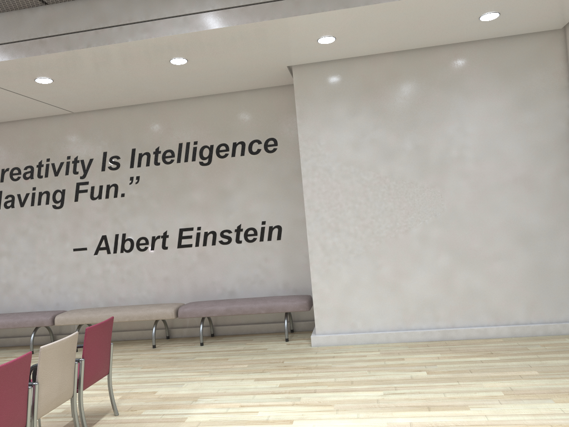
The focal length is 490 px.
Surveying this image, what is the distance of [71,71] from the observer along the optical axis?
5.62 m

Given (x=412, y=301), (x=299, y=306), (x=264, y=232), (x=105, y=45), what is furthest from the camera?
(x=264, y=232)

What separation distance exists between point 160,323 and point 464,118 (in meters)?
5.10

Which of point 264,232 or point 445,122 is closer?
point 445,122

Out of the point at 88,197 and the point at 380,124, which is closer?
the point at 380,124

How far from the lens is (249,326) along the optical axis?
7.10 m

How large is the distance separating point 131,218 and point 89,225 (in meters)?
0.70

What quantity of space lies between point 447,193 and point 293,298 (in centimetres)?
240

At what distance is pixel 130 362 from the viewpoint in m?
6.15

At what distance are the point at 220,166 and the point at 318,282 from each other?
7.60ft

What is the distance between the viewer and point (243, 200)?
7167 mm

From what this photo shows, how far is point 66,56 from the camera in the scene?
5.13 m

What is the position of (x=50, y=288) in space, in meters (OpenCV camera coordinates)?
(-3.63, 1.15, 7.65)

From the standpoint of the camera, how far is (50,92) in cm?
636

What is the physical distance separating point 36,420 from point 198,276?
3940 mm

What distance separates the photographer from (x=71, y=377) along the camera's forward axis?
380 cm

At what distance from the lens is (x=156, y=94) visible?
6910 millimetres

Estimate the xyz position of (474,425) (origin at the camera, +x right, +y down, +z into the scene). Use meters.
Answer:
(1.38, 1.54, 3.59)

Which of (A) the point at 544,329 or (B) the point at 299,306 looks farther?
(B) the point at 299,306

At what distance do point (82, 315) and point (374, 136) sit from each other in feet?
15.5

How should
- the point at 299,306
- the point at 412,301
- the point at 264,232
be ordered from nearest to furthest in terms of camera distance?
the point at 412,301
the point at 299,306
the point at 264,232

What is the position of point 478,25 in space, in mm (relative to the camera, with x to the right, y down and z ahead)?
(2087, -2027, 5297)

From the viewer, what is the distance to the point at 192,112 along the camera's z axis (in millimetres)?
7276
